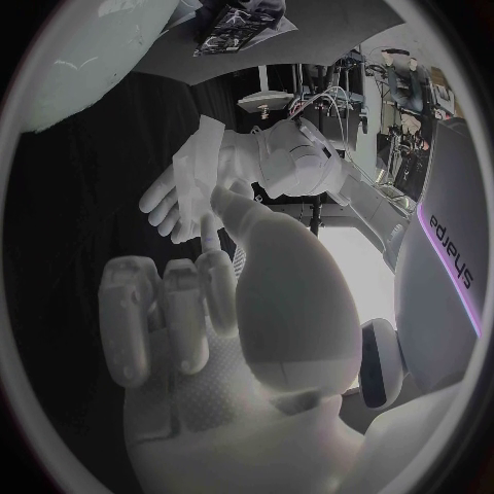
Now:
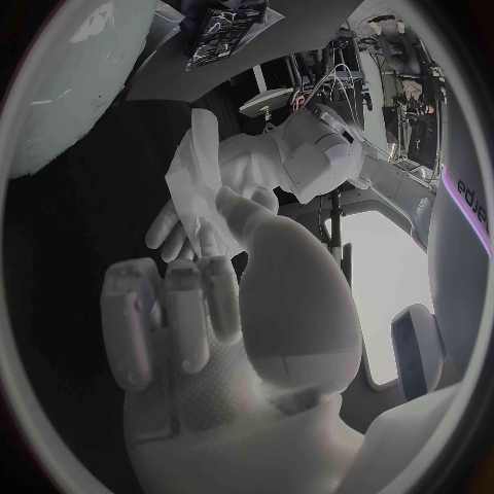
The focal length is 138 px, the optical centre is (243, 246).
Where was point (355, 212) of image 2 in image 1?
[335, 225]
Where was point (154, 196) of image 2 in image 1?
[141, 170]
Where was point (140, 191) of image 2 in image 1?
[127, 164]
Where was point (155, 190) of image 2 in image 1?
[143, 165]
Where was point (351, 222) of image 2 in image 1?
[330, 234]
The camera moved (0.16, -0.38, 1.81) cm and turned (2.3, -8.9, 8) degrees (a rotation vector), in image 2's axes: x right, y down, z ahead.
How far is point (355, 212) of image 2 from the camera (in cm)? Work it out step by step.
Same point in image 1: (335, 225)
Lens distortion: too large to triangulate
Depth ≈ 196.8 cm
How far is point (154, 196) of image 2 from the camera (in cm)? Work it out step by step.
Same point in image 1: (141, 170)
Lens distortion: too large to triangulate
Depth ≈ 60.2 cm
